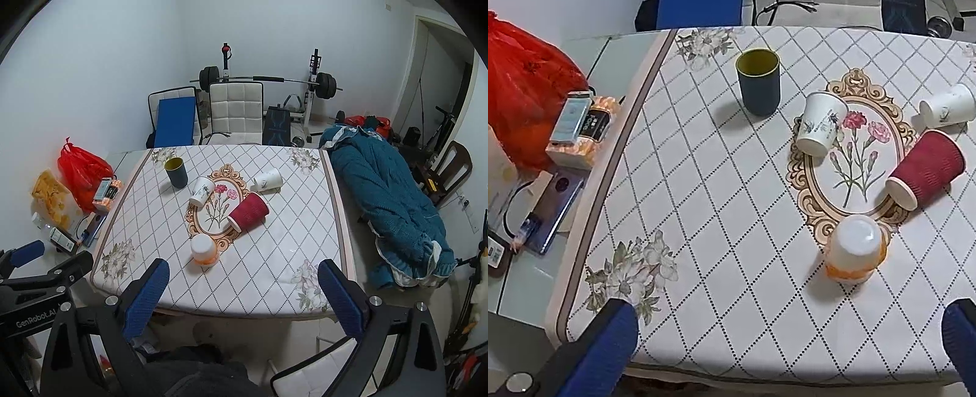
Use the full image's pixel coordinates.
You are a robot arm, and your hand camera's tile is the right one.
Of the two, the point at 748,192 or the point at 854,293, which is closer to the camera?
the point at 854,293

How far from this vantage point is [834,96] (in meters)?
0.561

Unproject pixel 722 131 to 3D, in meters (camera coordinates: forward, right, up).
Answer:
(0.644, -0.016, 0.114)

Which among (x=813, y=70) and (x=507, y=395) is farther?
(x=813, y=70)

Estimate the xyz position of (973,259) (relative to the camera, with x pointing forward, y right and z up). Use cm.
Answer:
(46.4, 34.3, -9.1)

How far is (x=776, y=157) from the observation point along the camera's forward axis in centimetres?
60.1

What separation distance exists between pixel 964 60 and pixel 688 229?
646mm

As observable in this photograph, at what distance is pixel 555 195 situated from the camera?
625 mm

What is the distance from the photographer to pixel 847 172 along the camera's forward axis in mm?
569

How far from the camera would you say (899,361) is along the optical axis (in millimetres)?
420

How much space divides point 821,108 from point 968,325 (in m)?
0.512

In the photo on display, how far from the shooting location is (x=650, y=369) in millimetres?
505

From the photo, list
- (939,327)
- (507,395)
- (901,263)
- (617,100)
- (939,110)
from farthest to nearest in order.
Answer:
1. (617,100)
2. (939,110)
3. (901,263)
4. (939,327)
5. (507,395)

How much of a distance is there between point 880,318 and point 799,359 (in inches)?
4.64

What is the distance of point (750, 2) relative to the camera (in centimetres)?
128.7

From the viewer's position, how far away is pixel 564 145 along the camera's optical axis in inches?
24.34

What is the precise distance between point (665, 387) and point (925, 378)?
2.761 ft
